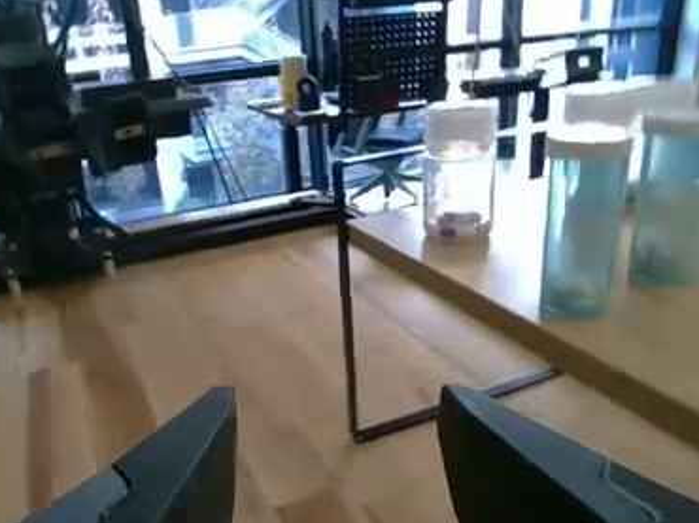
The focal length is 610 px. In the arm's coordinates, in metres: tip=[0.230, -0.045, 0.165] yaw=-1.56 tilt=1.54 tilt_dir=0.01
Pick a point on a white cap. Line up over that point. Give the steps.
White cap: at (590, 140)
Where the gripper would land: below the picture
Offset right in the picture ~ 0.085 m
Offset up in the picture ~ 0.101 m
Picture right, in the arm's axes = (cos(yaw), sin(yaw)) = (cos(-1.56), sin(-1.56)) = (0.011, -1.000)
Picture up, in the arm's axes = (-sin(yaw), cos(yaw)) = (1.000, 0.011)
Move = offset right * picture right + offset up * picture up = 0.085 * (0.011, -1.000) + 0.101 * (1.000, 0.011) = (0.102, -0.084) m
Goal = tip + move = (0.230, -0.045) + (0.102, -0.084) = (0.332, -0.129) m
Length of the move = sqrt(0.102**2 + (-0.084)**2) = 0.132 m
Lined up already (within 0.02 m)? 0.132 >= 0.02, so no
